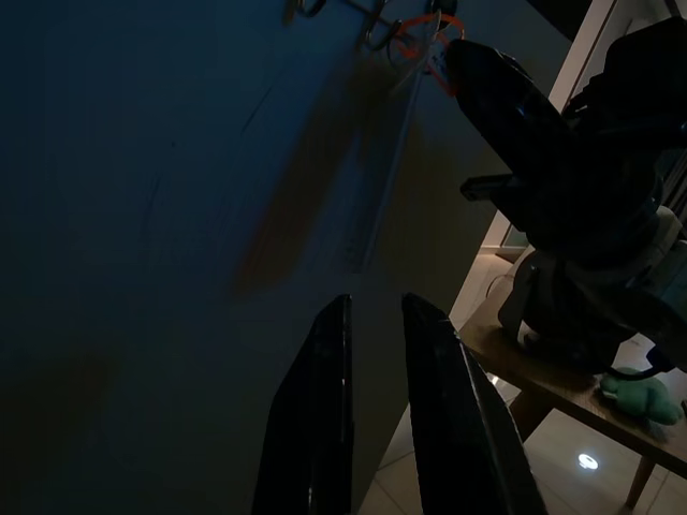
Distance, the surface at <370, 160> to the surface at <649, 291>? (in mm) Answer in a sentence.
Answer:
I'd say 181mm.
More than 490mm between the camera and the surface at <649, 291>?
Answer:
no
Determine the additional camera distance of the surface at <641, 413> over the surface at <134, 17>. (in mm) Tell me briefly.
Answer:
Around 406mm, I think.
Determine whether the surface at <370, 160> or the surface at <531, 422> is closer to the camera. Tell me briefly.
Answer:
the surface at <370, 160>
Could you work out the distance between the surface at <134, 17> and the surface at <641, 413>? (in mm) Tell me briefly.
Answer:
roughly 700mm
